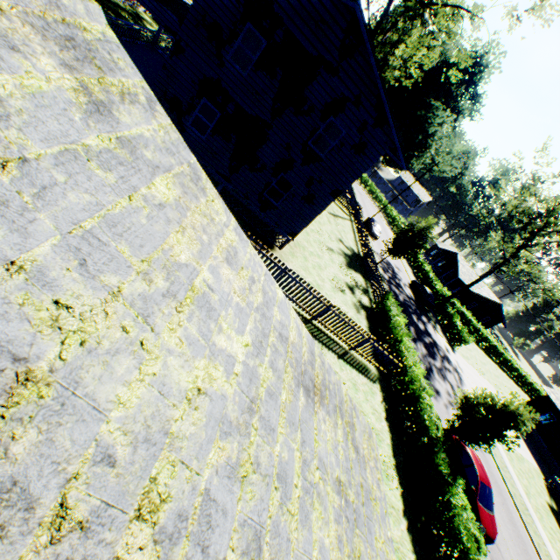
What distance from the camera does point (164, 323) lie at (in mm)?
1722

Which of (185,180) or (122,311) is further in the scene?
(185,180)

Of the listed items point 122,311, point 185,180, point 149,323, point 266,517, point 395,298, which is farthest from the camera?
point 395,298

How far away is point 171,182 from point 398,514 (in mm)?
14346

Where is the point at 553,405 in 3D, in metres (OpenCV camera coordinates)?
(33.20, 15.25, 34.00)

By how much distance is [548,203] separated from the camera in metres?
30.8

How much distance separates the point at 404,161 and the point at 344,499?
13984 mm

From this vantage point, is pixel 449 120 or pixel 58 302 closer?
pixel 58 302

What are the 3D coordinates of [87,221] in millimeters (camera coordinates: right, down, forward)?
(-1031, -311, 1496)

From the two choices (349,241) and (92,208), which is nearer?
(92,208)

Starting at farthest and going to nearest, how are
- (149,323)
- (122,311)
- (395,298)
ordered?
(395,298) → (149,323) → (122,311)

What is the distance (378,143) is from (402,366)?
12212 millimetres

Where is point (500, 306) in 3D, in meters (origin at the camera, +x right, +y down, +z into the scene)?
(41.73, 5.06, 53.09)

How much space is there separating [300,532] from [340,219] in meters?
33.8

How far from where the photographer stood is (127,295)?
1.56 metres

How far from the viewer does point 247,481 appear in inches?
74.1

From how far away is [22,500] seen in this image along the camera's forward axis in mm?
930

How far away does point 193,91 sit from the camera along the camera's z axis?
13.2 m

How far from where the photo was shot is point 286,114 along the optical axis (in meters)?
13.3

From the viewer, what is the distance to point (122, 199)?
1766 millimetres

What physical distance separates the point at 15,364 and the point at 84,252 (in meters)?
0.60

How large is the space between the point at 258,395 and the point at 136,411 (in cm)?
115

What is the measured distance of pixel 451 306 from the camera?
38.7 meters
